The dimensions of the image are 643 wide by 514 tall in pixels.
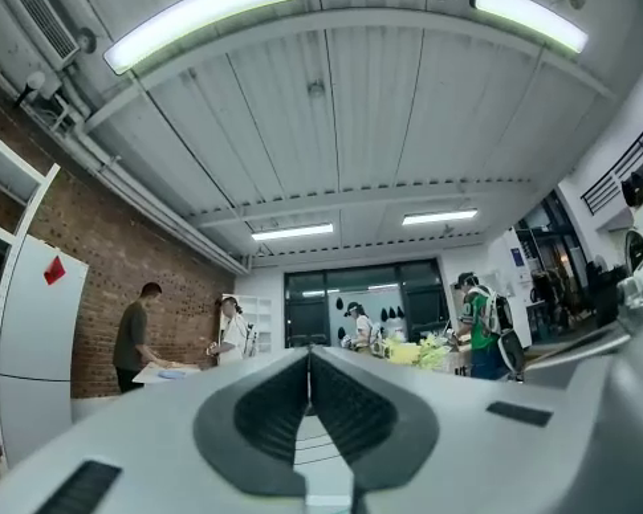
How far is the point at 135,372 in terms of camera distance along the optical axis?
118.6cm

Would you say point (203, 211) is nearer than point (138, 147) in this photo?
No

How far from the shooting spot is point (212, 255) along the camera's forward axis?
320.7cm

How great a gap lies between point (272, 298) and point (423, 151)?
3640mm

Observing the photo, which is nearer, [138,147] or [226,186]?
[138,147]

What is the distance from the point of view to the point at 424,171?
228.3cm

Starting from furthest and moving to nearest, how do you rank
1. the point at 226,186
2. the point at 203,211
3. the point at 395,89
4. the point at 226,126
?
the point at 203,211, the point at 226,186, the point at 226,126, the point at 395,89

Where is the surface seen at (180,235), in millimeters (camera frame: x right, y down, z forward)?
(-2040, -313, 2517)

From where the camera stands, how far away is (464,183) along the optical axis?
2454 mm

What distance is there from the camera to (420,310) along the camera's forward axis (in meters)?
3.880

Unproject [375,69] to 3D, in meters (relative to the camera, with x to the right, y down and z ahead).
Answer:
(0.455, -1.466, 1.204)

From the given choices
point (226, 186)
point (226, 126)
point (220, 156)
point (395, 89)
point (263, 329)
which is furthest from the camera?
point (263, 329)

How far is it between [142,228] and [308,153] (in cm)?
226.3

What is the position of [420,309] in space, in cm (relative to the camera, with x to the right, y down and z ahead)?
(205.2, 108.0, 389.0)

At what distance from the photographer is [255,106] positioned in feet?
4.691

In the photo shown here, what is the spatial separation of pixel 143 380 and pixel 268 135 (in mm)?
2368

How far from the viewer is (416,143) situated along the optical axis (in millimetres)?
1895

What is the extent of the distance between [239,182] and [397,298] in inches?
142.28

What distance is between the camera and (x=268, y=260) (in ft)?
14.244

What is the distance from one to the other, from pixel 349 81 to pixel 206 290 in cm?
361.5

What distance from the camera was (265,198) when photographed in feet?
8.526

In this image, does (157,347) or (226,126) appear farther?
(157,347)

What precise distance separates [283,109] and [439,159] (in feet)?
6.089
